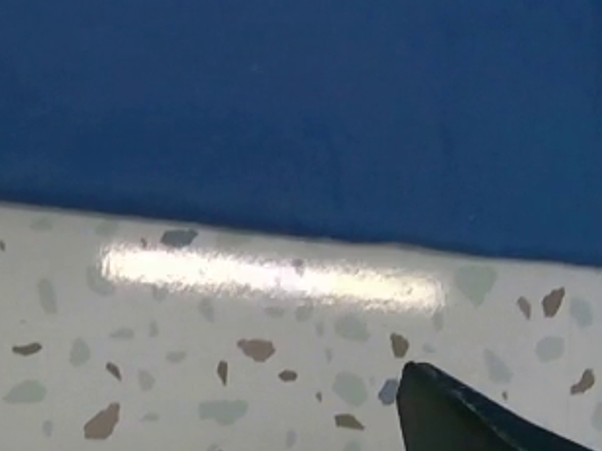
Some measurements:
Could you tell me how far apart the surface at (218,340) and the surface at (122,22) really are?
Approx. 17.8 centimetres
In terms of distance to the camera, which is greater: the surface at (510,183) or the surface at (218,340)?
The surface at (510,183)
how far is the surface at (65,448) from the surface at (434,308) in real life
Approx. 21.7 centimetres
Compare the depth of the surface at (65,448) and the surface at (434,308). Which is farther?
The surface at (434,308)
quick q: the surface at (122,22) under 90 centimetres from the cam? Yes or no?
Yes
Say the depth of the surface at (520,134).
Approx. 47.0 centimetres
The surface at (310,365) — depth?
Approx. 41.7 centimetres
